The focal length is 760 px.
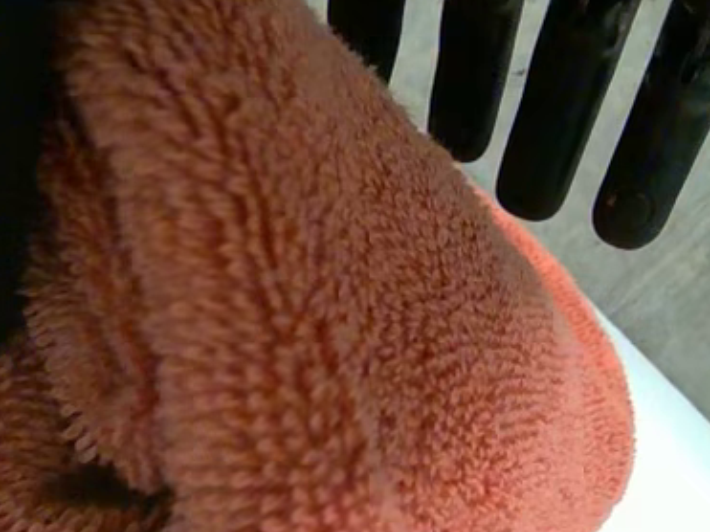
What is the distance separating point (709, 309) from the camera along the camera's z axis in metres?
0.587

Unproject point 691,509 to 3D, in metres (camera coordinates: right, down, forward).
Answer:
(0.156, 0.113, 0.340)

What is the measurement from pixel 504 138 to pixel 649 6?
161mm

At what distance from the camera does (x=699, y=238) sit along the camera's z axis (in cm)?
59.5

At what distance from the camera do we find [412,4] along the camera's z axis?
0.757 metres

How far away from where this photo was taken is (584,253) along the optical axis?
2.110ft

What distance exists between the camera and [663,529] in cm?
29.3

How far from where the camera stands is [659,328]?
60.5cm

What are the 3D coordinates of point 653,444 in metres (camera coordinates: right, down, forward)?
(0.156, 0.094, 0.387)

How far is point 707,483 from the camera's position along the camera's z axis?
40.8 cm

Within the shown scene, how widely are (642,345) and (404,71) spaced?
34.8 cm

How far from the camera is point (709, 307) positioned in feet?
1.926

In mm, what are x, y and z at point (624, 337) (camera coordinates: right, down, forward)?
(220, 59, 610)

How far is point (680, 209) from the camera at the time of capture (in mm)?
606
